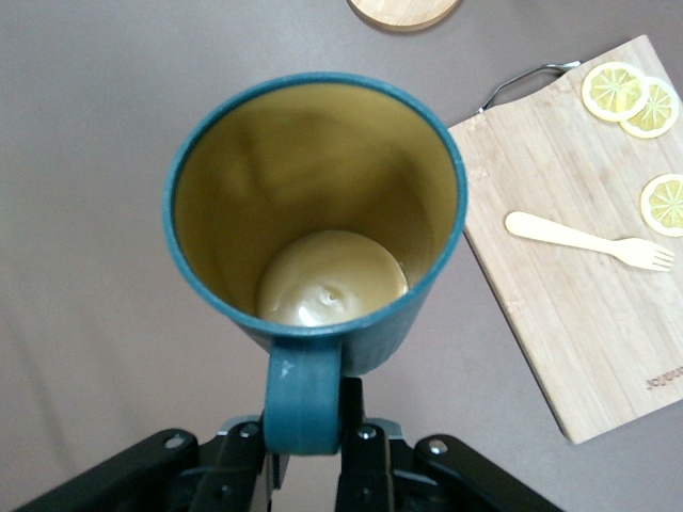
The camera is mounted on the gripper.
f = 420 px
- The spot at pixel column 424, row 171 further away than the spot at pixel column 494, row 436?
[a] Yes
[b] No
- b
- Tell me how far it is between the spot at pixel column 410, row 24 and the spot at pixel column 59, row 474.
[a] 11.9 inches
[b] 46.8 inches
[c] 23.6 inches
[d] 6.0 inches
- c
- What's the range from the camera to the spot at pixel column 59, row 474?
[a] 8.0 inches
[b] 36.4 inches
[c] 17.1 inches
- c
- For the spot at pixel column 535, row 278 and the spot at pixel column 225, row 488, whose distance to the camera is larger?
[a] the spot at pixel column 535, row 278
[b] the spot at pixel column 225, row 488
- a
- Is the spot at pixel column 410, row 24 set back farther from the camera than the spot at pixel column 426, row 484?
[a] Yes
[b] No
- a
